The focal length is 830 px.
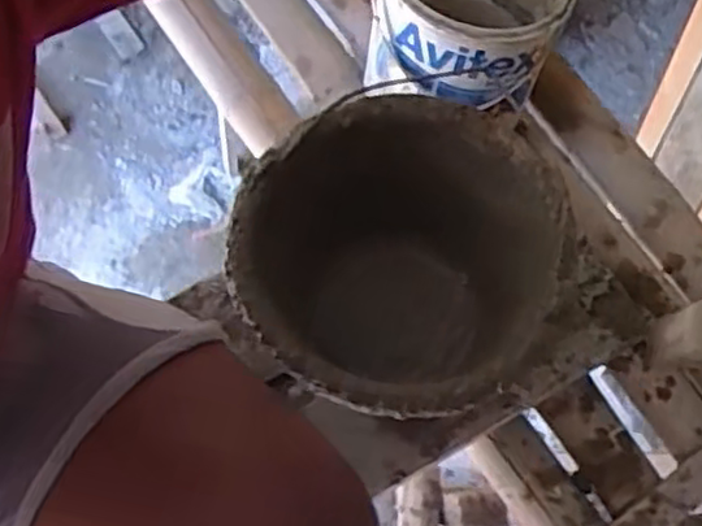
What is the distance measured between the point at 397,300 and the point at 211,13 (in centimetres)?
41.1

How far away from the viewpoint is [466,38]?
0.723m

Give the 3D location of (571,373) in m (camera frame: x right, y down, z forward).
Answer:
(0.202, 0.101, 0.745)

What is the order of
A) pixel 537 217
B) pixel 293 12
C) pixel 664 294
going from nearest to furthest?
pixel 537 217 → pixel 664 294 → pixel 293 12

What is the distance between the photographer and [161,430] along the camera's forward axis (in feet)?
1.223

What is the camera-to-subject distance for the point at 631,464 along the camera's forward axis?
0.767 metres

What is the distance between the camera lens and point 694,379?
2.653 feet

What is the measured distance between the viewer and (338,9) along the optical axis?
3.203 ft

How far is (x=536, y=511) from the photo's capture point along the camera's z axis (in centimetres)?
75.6

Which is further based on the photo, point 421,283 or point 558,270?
point 421,283

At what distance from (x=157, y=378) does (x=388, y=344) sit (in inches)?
16.18

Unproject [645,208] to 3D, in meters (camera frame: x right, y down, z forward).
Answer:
(0.315, -0.059, 0.867)

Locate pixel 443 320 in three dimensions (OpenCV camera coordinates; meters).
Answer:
(0.087, 0.053, 0.766)

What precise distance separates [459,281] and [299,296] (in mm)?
152

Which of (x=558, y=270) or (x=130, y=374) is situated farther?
(x=558, y=270)

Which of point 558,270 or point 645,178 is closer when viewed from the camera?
point 558,270

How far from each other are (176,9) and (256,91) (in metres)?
0.126

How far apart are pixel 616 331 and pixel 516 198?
0.199 m

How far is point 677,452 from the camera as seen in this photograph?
773 millimetres

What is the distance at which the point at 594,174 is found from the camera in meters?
0.899

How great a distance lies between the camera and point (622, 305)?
764mm

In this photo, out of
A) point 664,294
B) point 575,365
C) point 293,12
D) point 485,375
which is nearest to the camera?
point 485,375

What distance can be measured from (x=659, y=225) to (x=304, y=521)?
2.032 ft
